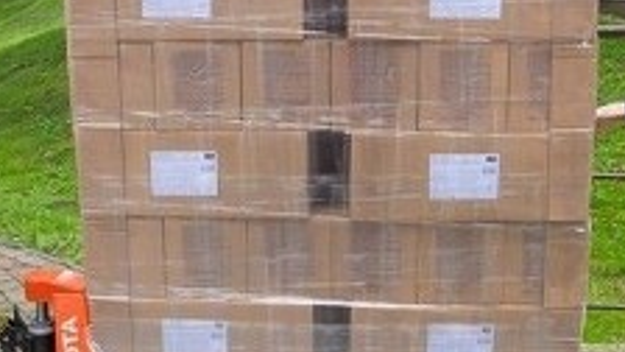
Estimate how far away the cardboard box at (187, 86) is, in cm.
286.5
